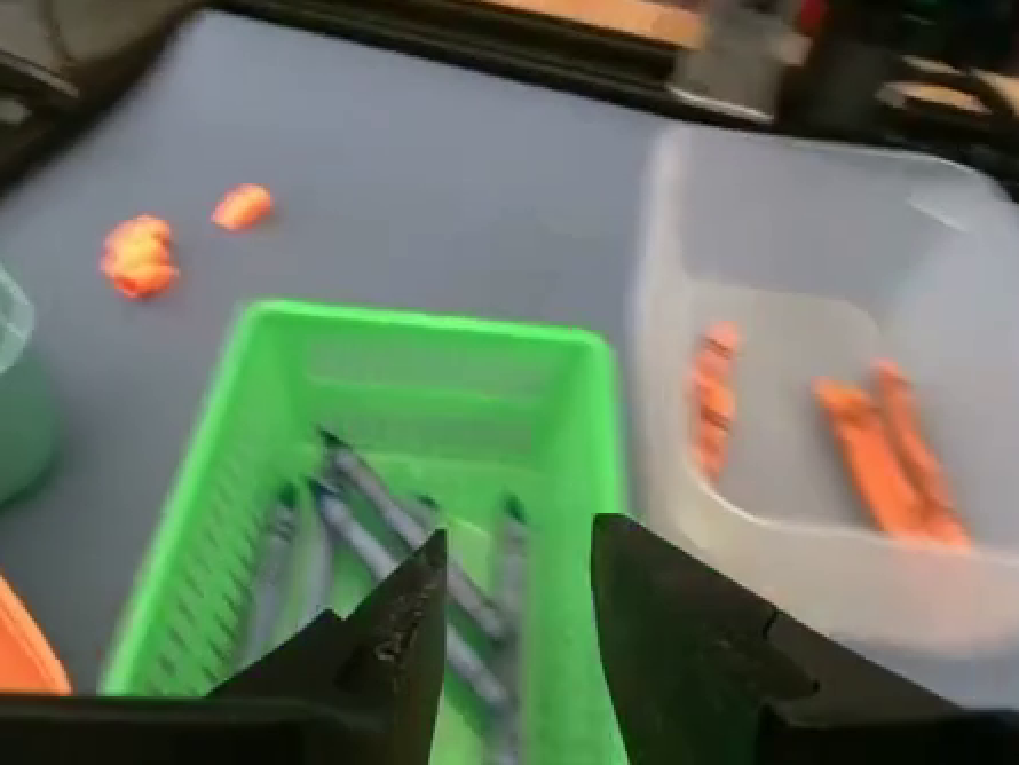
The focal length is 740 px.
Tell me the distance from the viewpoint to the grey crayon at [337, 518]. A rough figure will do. approx. 23 centimeters
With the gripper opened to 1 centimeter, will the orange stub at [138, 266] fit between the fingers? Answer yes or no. no
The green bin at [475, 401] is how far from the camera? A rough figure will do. approx. 25 centimeters
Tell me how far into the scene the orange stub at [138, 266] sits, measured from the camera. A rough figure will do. approx. 31 centimeters
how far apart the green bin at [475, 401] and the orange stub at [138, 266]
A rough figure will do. approx. 16 centimeters
